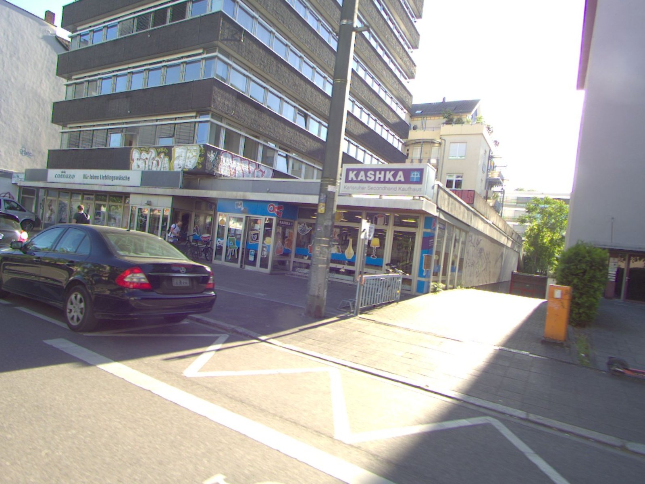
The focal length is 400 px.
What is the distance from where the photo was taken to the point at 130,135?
73.2 ft

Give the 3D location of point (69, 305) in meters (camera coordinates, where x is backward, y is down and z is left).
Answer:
(-5.56, 0.86, 3.57)

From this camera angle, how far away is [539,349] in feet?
26.3

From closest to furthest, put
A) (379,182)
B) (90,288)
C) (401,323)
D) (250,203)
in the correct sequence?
(90,288)
(401,323)
(379,182)
(250,203)

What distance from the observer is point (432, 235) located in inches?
554

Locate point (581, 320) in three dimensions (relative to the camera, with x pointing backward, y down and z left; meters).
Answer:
(-9.81, 1.86, -6.38)

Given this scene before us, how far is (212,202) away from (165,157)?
381 cm

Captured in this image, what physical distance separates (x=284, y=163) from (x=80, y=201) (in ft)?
43.2

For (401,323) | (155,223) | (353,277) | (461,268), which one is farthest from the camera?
(155,223)

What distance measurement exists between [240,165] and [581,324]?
53.2 ft

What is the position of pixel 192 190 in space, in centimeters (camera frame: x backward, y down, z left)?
(-1993, -246, 652)

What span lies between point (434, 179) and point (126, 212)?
17.7 m

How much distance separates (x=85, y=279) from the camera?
545 centimetres

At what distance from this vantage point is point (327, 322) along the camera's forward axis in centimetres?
859

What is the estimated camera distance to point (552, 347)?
801 cm

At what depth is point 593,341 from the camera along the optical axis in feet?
28.8

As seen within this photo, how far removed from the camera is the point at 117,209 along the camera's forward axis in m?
23.8

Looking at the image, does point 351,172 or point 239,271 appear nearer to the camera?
point 351,172

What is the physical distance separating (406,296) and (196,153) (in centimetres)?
1168

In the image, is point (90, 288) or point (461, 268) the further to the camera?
point (461, 268)

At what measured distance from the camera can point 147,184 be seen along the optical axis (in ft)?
64.3

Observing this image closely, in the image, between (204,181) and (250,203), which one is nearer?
(250,203)

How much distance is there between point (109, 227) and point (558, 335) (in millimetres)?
23752
